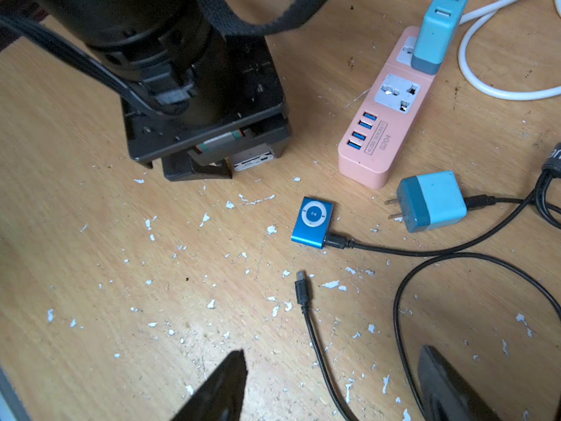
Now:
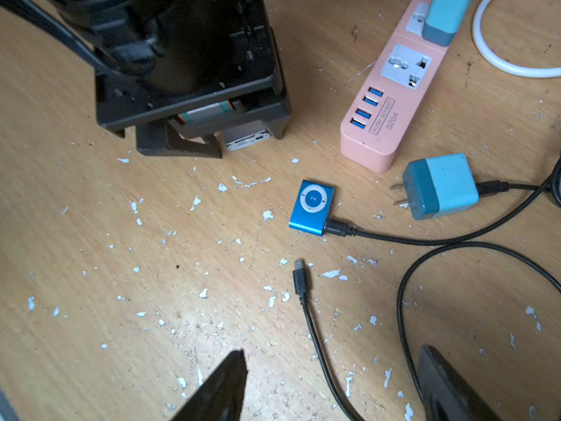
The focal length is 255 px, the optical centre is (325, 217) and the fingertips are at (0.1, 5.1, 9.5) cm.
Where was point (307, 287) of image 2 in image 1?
[308, 297]
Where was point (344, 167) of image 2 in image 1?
[342, 185]
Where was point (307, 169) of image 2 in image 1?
[308, 187]
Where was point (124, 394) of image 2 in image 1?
[135, 401]
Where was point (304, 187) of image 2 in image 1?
[305, 203]
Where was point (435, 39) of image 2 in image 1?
[423, 69]
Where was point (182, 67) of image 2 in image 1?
[205, 104]
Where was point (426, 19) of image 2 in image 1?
[414, 51]
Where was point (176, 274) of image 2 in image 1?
[185, 286]
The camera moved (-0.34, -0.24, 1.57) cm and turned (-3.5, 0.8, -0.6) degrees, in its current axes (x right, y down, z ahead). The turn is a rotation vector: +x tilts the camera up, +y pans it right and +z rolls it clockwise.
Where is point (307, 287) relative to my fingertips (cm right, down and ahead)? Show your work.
Match in image 1: (308, 297)
Lens distortion: small
Corrected for the turn = (308, 297) rotated by (3.5, -0.8, 0.6) degrees = (304, 280)
Parallax in y = 280 - 287 = -7 px, too small to triangulate
Depth ≈ 19.9 cm
Right of the camera ≈ -1.4 cm
Down from the camera ≈ 5.1 cm
Offset = (right, down, depth) - fingertips = (-1.4, 5.1, 19.9) - (0.1, 5.1, 9.5) = (-1.5, 0.0, 10.4) cm
If I closed now, would that point be between the fingertips? no
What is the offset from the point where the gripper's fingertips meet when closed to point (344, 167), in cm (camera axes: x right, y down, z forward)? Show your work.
Match in image 1: (342, 185)
Lens distortion: small
Corrected for the turn = (342, 185) rotated by (3.5, -0.8, 0.6) degrees = (339, 169)
Parallax in x = 339 - 344 = -5 px, too small to triangulate
Depth ≈ 22.9 cm
Right of the camera ≈ 1.7 cm
Down from the camera ≈ -4.1 cm
Offset = (right, down, depth) - fingertips = (1.7, -4.1, 22.9) - (0.1, 5.1, 9.5) = (1.6, -9.2, 13.4) cm
If I closed now, would that point be between the fingertips? no
